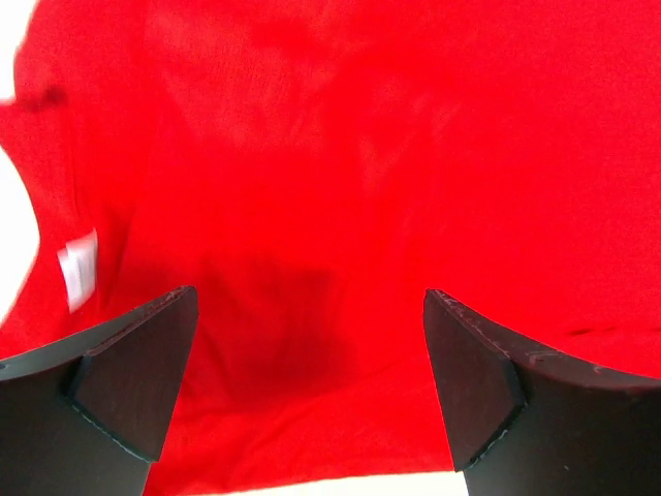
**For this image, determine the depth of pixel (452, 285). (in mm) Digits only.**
240

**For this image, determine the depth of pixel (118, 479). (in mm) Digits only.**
96

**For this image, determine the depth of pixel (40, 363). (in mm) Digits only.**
79

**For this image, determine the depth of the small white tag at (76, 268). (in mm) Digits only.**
195

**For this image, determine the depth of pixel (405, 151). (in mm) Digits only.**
215

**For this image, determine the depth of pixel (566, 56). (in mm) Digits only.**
217

